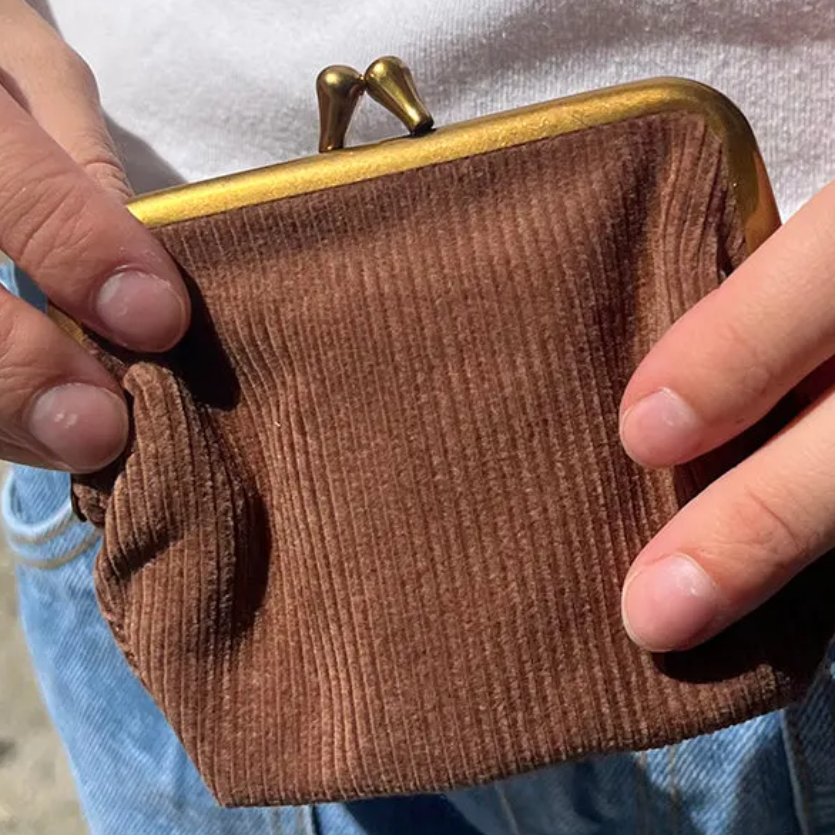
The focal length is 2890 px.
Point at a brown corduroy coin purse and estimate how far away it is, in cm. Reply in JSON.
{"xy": [432, 449], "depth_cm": 45.3}
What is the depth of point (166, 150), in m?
0.543
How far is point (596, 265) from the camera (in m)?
0.449
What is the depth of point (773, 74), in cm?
48.0
